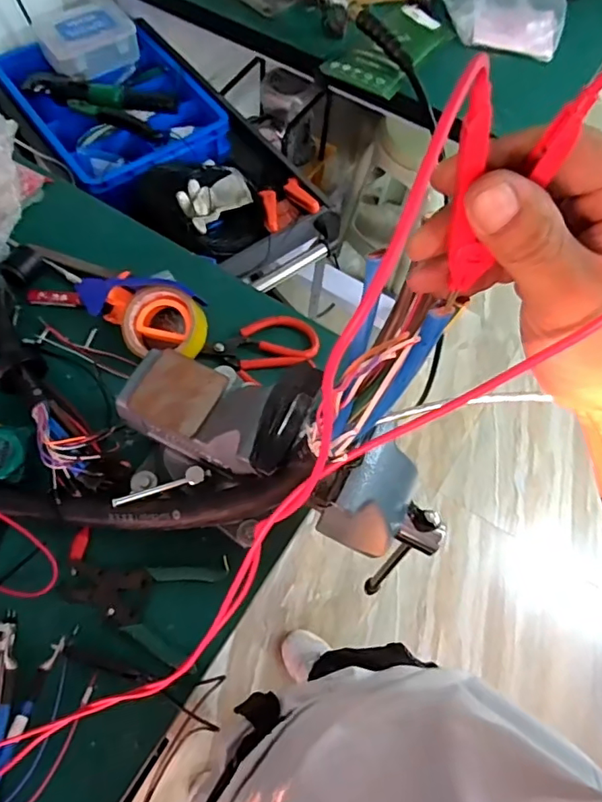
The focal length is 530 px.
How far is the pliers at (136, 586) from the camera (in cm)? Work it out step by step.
Edge pixels: (63, 593), (183, 655)
Physical span parallel to the image plane ≈ 14.1 cm
Apparent span = sqrt((183 - 63)^2 + (655 - 593)^2) = 135 px
Depth = focal length * physical span / apparent span = 530 * 14.1 / 135 = 55.4 cm
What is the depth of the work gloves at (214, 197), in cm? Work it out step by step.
Edge pixels: (183, 214), (243, 175)
Physical span parallel to the image plane ≈ 12.4 cm
Apparent span = sqrt((243 - 183)^2 + (214 - 175)^2) = 72 px
Depth = focal length * physical span / apparent span = 530 * 12.4 / 72 = 91.3 cm
